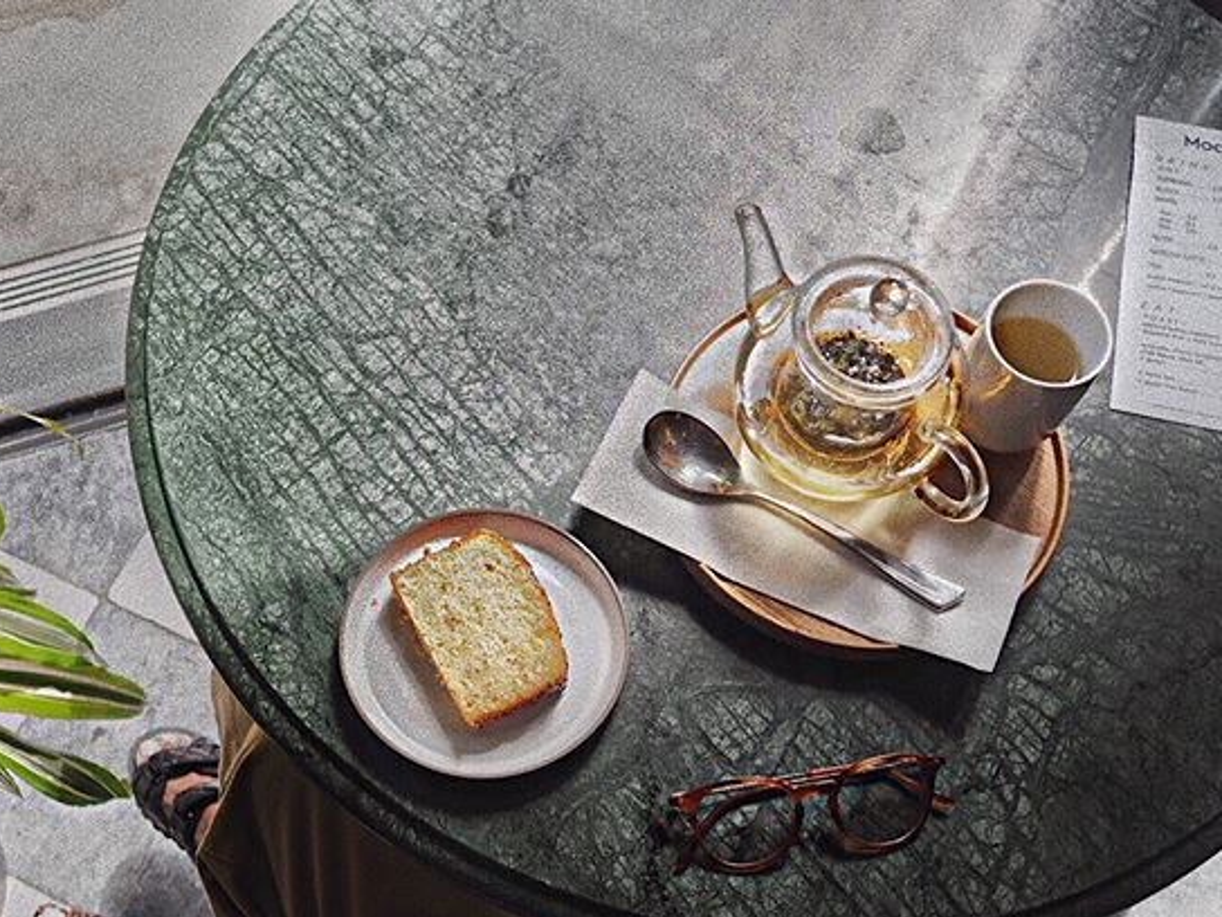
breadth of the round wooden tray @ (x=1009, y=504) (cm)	21
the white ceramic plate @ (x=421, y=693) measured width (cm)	14
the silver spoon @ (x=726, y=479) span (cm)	19
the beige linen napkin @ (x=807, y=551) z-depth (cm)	125
